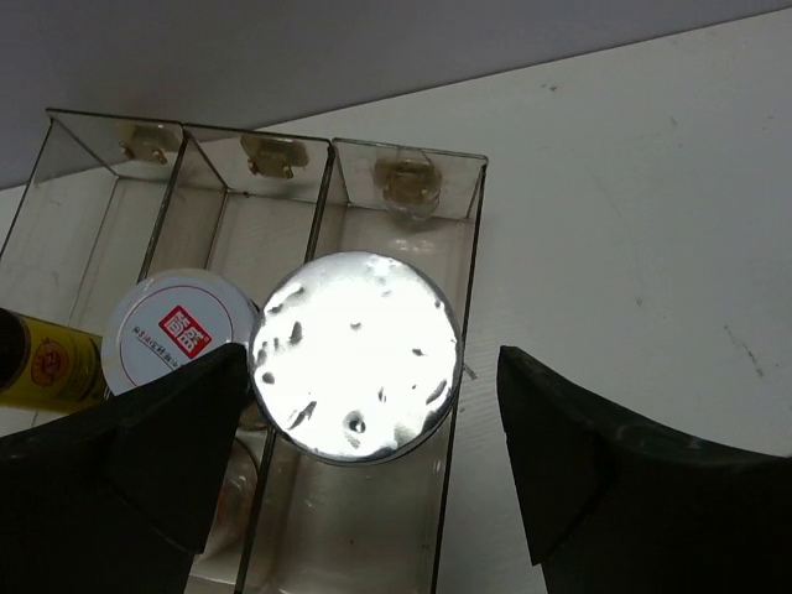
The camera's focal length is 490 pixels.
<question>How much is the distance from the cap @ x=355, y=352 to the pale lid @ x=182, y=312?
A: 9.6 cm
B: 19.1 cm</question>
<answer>A: 9.6 cm</answer>
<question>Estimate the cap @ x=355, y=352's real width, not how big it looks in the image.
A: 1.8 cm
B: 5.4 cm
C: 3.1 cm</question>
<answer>B: 5.4 cm</answer>
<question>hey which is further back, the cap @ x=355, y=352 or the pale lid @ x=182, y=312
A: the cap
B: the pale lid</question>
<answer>B: the pale lid</answer>
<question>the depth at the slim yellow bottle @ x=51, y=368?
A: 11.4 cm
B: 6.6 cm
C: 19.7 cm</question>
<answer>C: 19.7 cm</answer>
